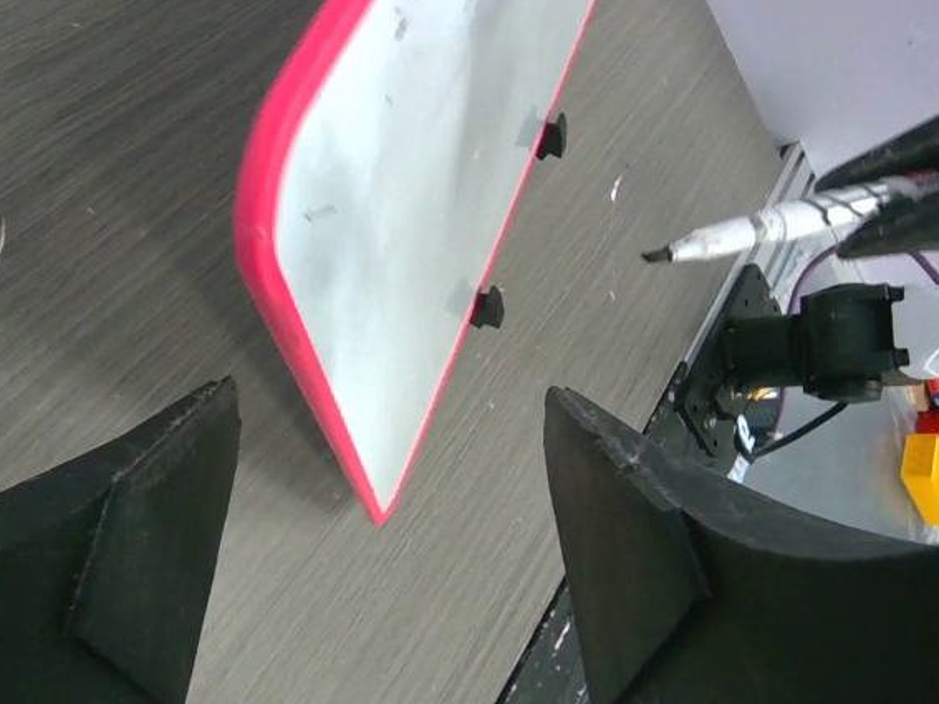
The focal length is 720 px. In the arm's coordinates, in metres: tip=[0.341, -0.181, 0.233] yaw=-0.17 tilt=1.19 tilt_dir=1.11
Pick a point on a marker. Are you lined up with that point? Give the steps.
Marker: at (837, 207)
Where the gripper would land if it went straight down: (111, 434)
Offset right in the image ~ 0.101 m
Offset up in the image ~ 0.049 m
Image right, in the arm's axes = (cos(yaw), sin(yaw)) = (cos(-0.17), sin(-0.17)) = (0.986, -0.169)
Image up, in the arm's axes = (-sin(yaw), cos(yaw)) = (0.169, 0.986)
Move = offset right * image right + offset up * image up = 0.101 * (0.986, -0.169) + 0.049 * (0.169, 0.986) = (0.108, 0.031) m
New position = tip + move = (0.341, -0.181) + (0.108, 0.031) = (0.449, -0.150) m
Distance to move = sqrt(0.108**2 + 0.031**2) = 0.112 m
Lined up (within 0.02 m)? 0.112 >= 0.02, so no
